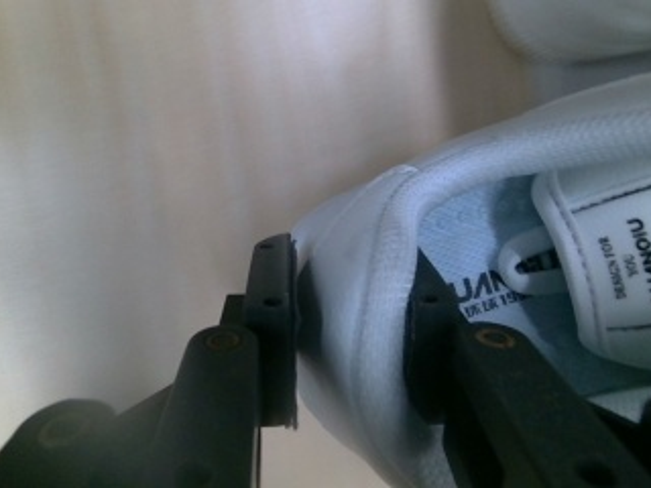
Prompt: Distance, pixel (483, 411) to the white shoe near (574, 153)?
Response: ~5.1 cm

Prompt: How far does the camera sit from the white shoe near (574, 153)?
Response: ~8.3 cm

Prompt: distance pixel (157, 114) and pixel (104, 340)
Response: ~9.6 cm

